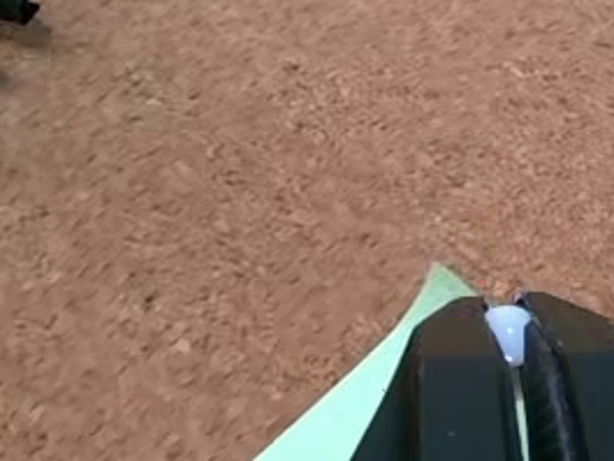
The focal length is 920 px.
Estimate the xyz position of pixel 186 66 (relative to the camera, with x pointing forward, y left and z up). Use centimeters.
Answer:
(18.5, 2.4, 3.3)

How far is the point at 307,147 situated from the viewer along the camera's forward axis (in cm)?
17.4

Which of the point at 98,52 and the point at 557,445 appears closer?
the point at 557,445

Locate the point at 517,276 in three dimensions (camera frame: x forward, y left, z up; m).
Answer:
(0.158, -0.037, -0.008)

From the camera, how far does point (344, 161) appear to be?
0.566 ft

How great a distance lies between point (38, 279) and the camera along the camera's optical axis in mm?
158

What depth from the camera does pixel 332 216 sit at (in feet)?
0.54

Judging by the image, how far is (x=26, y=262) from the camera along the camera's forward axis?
0.16 m

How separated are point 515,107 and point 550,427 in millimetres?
114

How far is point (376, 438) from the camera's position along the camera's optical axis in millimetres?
75

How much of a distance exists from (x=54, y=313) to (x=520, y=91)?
0.322 feet

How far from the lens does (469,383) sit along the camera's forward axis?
0.247ft

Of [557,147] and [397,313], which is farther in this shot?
[557,147]

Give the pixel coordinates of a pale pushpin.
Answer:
(503, 330)

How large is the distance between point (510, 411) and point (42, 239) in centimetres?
10.9

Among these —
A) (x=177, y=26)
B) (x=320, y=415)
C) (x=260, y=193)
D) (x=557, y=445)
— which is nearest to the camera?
(x=557, y=445)

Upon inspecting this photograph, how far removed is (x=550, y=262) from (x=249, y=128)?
6.2 cm

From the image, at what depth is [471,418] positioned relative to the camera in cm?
7.2
